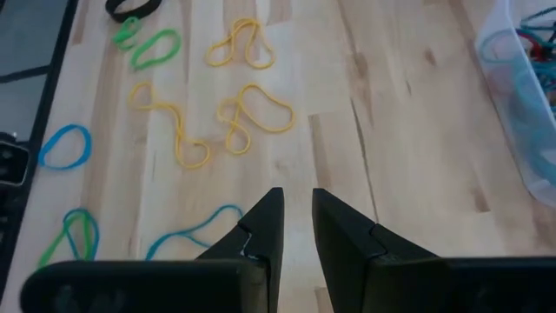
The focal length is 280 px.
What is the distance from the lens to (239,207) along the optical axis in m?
0.261

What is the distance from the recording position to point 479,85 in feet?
0.848

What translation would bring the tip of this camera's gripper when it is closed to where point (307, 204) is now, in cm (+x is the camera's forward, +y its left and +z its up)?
(14.0, -1.8, -2.5)

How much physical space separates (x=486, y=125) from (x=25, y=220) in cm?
46.5

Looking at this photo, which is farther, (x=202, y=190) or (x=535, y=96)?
(x=202, y=190)

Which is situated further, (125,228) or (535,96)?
(125,228)

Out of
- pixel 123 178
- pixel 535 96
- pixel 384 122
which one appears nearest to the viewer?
pixel 535 96

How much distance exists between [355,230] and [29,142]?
0.400 metres

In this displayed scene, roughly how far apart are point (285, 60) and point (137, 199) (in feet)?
0.697

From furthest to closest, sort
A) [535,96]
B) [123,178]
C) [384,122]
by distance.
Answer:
1. [123,178]
2. [384,122]
3. [535,96]

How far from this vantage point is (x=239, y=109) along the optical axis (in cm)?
29.9

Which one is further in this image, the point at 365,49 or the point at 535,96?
the point at 365,49

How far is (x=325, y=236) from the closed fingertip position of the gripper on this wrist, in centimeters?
2.3

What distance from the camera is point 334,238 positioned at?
3.12 inches

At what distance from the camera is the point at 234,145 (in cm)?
28.5

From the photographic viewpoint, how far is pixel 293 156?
269 millimetres

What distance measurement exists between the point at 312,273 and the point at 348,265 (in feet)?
0.572

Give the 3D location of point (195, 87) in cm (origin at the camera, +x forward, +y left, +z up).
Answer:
(32.1, 9.2, 7.6)

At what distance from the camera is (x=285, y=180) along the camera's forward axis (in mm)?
262

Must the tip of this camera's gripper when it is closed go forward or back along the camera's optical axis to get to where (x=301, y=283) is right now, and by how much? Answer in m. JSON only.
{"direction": "forward", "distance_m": 0.118}

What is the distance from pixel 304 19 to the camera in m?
0.326

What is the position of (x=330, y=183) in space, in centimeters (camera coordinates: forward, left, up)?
(25.2, -4.9, -2.6)

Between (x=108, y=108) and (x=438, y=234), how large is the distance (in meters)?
0.367

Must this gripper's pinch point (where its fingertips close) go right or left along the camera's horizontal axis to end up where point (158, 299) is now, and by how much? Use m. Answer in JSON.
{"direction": "left", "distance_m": 0.025}

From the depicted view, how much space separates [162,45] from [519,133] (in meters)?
0.384

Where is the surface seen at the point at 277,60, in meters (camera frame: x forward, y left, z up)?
(0.313, -0.002, 0.104)

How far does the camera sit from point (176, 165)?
0.949ft
